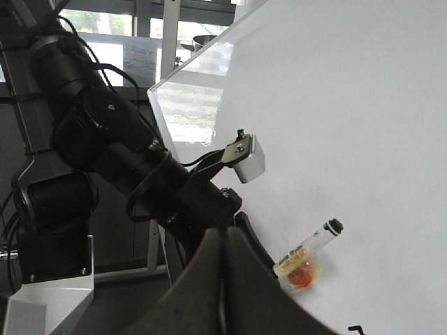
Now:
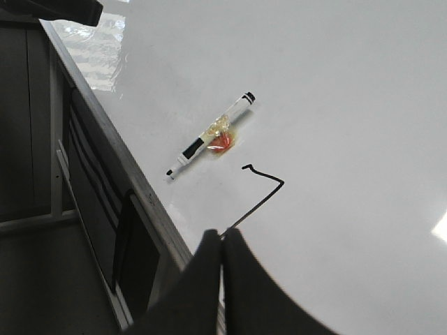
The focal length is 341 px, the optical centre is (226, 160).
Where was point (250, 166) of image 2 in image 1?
[358, 328]
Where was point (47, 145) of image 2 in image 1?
hidden
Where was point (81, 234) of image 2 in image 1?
hidden
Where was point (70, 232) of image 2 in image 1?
[161, 288]
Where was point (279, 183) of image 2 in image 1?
out of view
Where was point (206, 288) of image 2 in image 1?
on the gripper
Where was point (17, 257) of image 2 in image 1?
[113, 309]
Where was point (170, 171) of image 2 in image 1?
hidden
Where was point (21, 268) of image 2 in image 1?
[115, 321]
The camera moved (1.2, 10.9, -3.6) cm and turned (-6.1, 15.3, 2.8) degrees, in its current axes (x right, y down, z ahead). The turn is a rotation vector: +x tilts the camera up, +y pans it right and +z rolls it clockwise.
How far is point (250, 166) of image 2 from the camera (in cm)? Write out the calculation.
Same point in image 1: (358, 328)
Lens distortion: small
With the camera's turn undone = (358, 328) rotated by (6.1, -15.3, -2.8) degrees = (264, 272)
Disparity in y = 272 − 166 = 106 px
Pixels from centre = 272 − 160 = 112 px
Depth = (focal length × move down − pixels from centre × move ahead) / disparity = (341 × 10.9 − 112 × (-3.6)) / 106 = (3716.9 − (-403.2)) / 106 = 4120.1 / 106 = 38.9 cm
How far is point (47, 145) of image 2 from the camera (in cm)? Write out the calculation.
Same point in image 1: hidden, so can't triangulate
Estimated depth ≈ 117.3 cm
